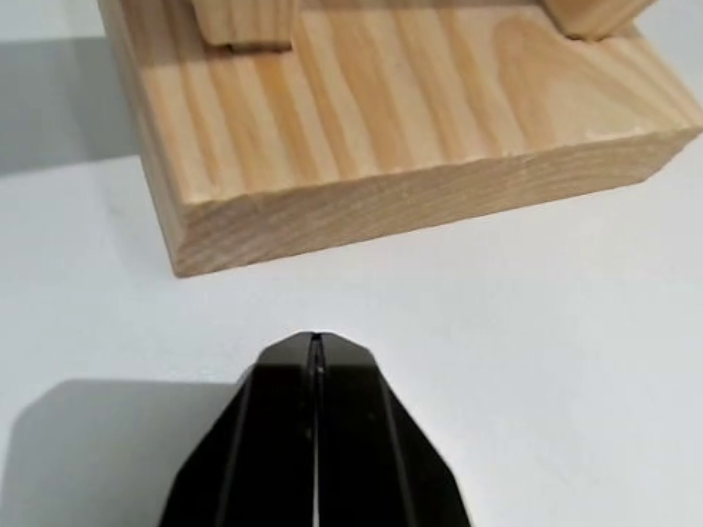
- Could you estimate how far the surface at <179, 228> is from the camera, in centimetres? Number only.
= 9.4
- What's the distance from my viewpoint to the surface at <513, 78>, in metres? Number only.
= 0.135
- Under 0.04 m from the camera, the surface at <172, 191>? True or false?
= False.
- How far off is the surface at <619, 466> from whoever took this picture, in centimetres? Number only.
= 11.8
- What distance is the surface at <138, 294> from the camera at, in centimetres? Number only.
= 10.1
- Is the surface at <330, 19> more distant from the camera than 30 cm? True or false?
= False.
